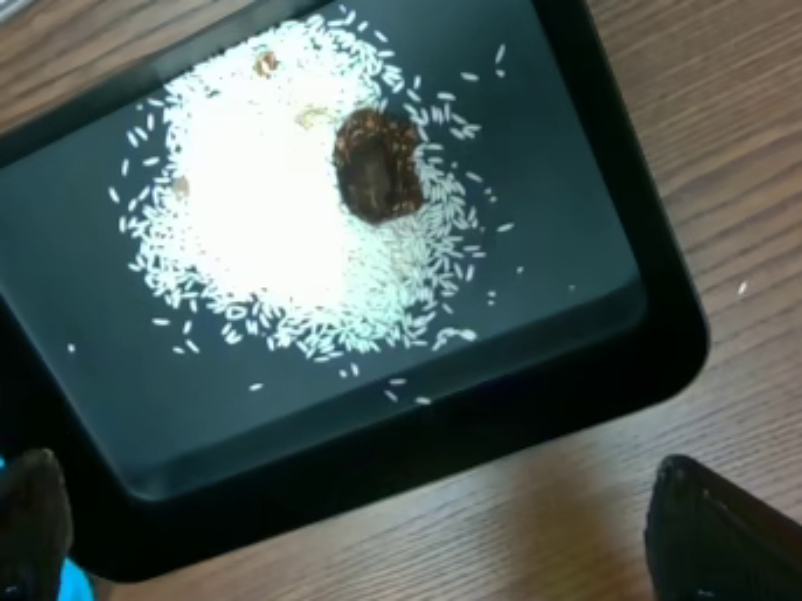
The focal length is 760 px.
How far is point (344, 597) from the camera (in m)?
0.364
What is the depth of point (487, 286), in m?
0.307
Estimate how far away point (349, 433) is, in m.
0.332
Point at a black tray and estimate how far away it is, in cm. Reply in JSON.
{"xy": [206, 466], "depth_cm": 34.6}
